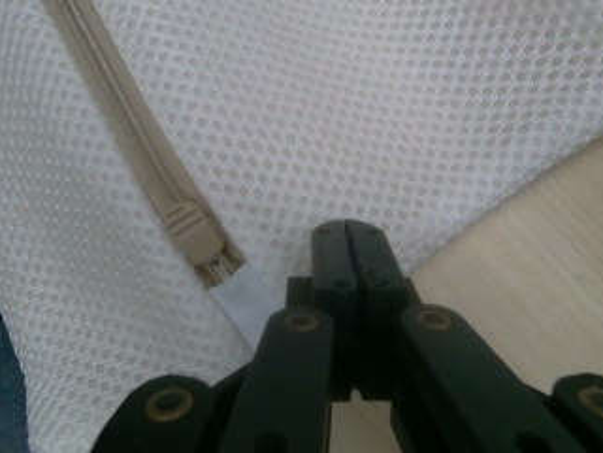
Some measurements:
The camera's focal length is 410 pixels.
At what distance from the camera does the zipper slider at (191, 233) appear, in centimeters?
Answer:
Approximately 10.3 centimetres.
Work out how far the spot at (568, 206) is from the camera's viewpoint. Answer in centimeters.
Answer:
Approximately 11.7 centimetres.
Checking: how far is the spot at (600, 261) from my camera right now, in centimeters?
Answer:
Approximately 11.4 centimetres.
The spot at (225, 57): less than 5 centimetres from camera?
Answer:
No.
depth of the spot at (61, 70)
Answer in centimeters.
Answer:
Approximately 12.2 centimetres.
Let me know how far beyond the spot at (283, 248) the spot at (95, 121) sits along the viewing direction. Answer in centimeters.
Answer:
Approximately 2.0 centimetres.
